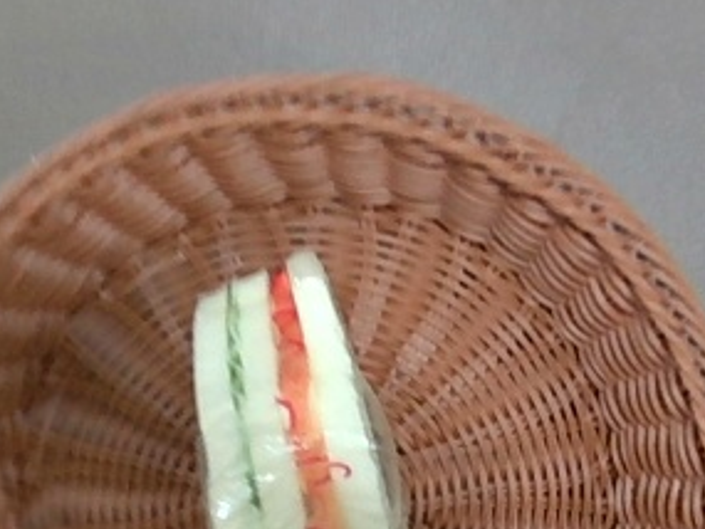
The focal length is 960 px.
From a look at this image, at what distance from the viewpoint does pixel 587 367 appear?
0.35 metres

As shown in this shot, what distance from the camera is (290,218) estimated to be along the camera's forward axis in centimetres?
34.9

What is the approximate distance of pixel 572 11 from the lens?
14.12 inches

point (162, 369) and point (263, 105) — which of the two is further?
point (162, 369)

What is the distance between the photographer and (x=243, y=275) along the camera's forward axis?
35.0 cm

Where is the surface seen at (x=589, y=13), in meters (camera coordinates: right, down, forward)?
(0.088, -0.092, 0.358)

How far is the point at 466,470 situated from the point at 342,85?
14.4 cm

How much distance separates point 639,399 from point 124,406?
18.5 centimetres

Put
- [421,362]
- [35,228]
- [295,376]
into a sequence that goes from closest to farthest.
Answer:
1. [295,376]
2. [35,228]
3. [421,362]

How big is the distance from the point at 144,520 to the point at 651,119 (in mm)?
240

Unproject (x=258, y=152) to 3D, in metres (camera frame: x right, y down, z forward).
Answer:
(-0.030, -0.036, 0.324)

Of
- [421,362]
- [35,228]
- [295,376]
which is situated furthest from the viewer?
[421,362]

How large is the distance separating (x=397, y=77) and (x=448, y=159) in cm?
6.3

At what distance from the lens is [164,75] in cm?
36.3

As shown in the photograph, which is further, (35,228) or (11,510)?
(11,510)

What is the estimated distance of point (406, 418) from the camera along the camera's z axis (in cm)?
34.3

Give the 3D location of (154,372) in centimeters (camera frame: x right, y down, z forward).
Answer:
(-7.1, 4.0, 35.1)

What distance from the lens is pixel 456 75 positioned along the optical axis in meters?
0.36

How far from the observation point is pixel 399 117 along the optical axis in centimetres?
30.5

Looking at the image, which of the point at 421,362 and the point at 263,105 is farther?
the point at 421,362

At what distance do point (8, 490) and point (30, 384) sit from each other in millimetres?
40

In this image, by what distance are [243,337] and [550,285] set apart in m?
0.11

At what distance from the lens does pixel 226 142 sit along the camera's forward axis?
318 mm
